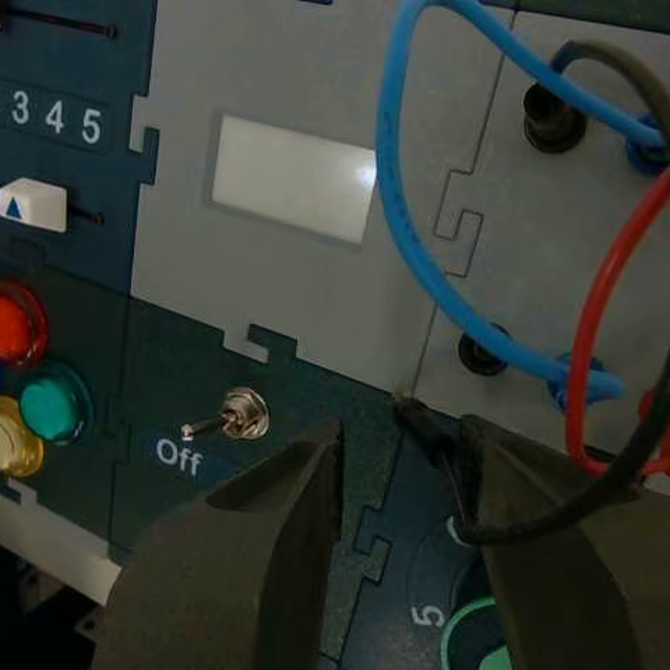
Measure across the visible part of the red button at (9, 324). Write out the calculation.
True span ≈ 2.8 cm
Edges: (9, 282), (9, 362)
Apparent span = 362 - 282 = 80 px
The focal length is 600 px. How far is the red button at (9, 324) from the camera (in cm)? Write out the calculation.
Depth = focal length * true span / apparent span = 600 * 2.8 / 80 = 21.0 cm
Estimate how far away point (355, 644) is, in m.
0.191
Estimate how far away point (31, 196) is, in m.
0.180
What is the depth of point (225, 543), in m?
0.077
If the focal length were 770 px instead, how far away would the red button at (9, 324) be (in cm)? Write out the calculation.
Depth = focal length * true span / apparent span = 770 * 2.8 / 80 = 26.9 cm
